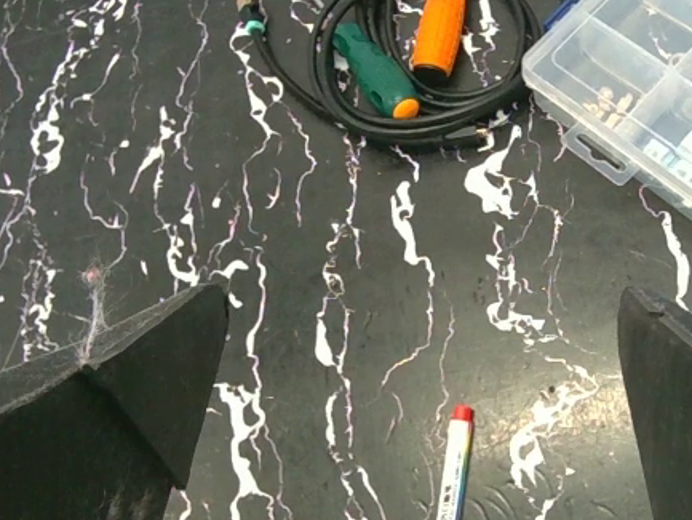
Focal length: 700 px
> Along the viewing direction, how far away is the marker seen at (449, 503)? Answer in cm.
34.0 cm.
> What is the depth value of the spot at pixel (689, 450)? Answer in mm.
102 mm.
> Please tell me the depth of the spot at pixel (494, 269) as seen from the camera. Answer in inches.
14.8 in.
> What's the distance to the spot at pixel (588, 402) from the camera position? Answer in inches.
13.3 in.
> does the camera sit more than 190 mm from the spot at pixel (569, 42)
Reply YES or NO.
YES.
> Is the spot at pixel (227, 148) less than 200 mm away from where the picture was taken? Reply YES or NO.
NO.
